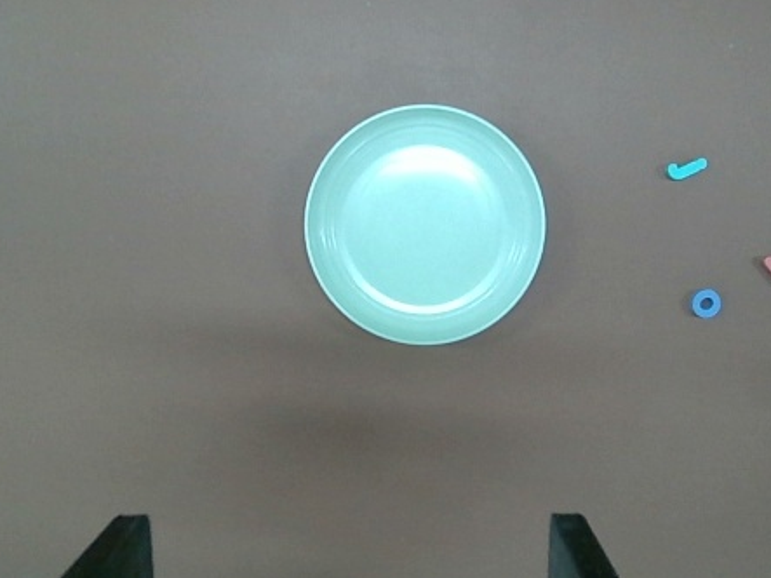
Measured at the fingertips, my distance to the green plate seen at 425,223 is 42.5 cm.
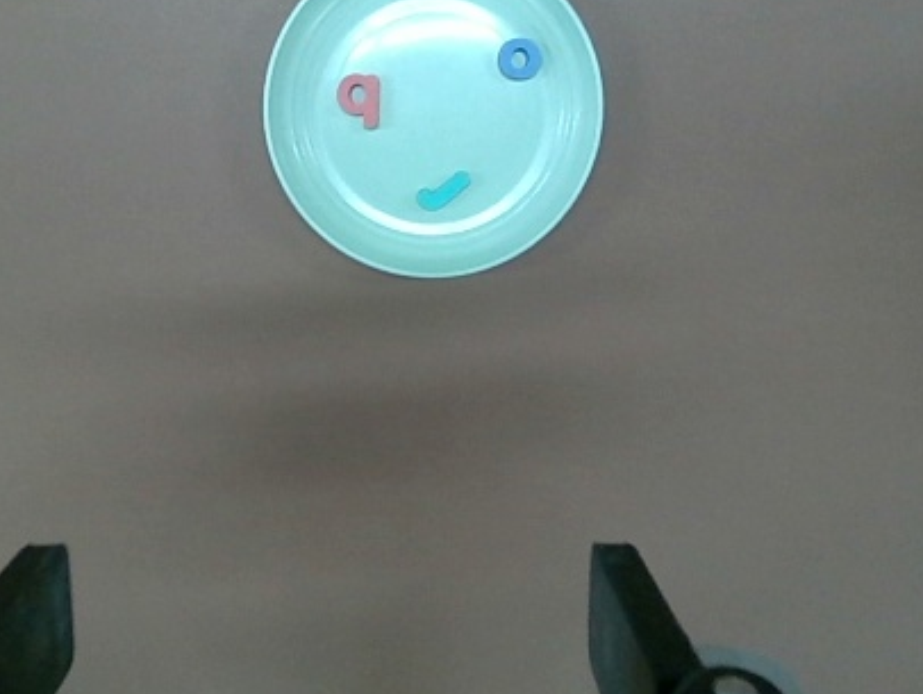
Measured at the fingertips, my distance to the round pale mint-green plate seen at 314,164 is 38.4 cm.
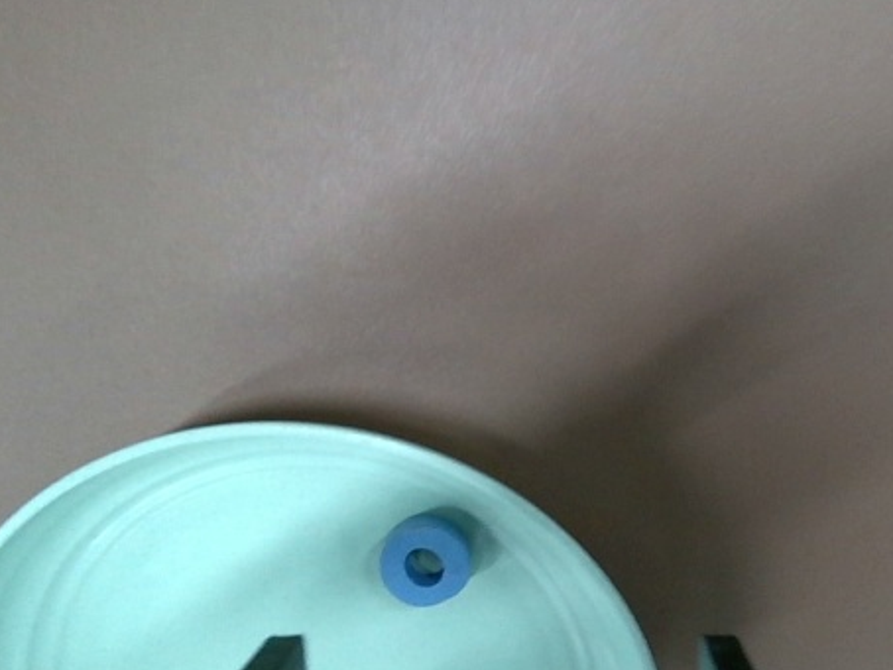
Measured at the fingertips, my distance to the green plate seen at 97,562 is 12.2 cm.
